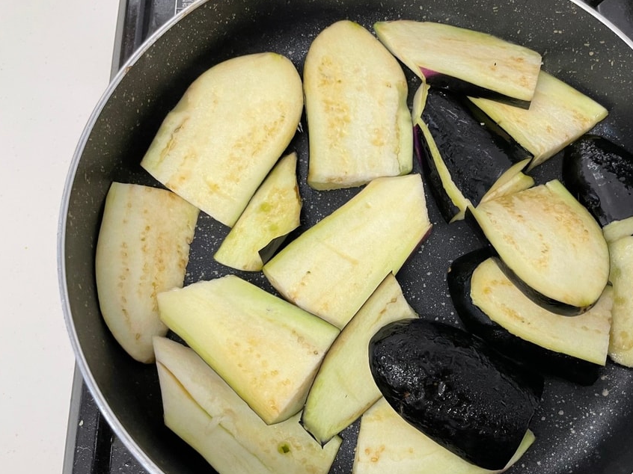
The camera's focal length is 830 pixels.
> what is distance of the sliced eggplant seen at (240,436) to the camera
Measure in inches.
13.5 inches
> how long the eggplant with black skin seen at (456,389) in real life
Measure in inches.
2.8 inches
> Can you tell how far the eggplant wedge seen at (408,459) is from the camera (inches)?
13.6 inches
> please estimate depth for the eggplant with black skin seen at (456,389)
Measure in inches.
12.9 inches
